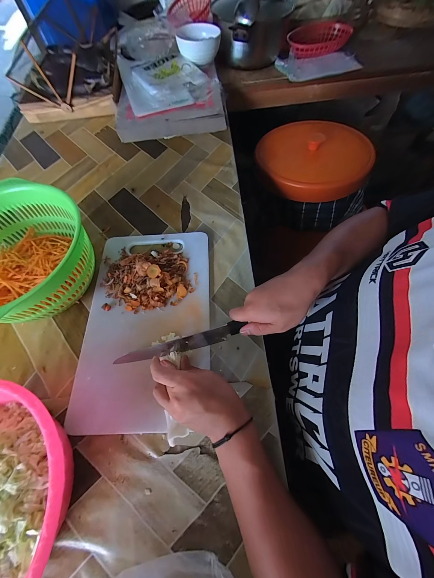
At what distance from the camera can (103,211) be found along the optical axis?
0.48 metres

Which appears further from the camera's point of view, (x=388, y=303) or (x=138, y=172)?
(x=138, y=172)

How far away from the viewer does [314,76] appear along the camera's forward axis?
0.69 metres

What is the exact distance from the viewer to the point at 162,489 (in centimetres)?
27.2

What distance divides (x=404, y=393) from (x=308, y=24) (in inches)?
44.73

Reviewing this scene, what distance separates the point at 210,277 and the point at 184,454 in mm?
262

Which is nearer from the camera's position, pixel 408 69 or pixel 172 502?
pixel 172 502

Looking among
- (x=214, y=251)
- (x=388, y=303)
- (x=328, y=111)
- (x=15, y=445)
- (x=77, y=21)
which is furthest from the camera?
(x=328, y=111)

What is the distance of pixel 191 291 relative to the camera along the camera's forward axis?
0.38m

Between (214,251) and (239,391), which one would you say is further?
(214,251)

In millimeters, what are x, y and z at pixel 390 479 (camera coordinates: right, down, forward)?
(122, 134, 157)

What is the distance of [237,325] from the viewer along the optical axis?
1.022 feet

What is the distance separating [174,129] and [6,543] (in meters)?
0.76

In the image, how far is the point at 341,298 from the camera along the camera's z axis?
0.27m

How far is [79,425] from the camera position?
30.2cm

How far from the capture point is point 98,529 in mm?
260

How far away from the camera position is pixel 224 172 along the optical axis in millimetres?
518

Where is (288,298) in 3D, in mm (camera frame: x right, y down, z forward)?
(89, 12, 276)

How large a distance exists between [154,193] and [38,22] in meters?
0.74

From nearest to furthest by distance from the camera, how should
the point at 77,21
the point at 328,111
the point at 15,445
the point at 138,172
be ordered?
the point at 15,445 → the point at 138,172 → the point at 77,21 → the point at 328,111

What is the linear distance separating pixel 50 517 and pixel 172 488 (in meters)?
0.12

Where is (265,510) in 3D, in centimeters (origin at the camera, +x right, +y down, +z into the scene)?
(4.6, 21.0, 21.2)

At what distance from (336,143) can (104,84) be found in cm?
70.0
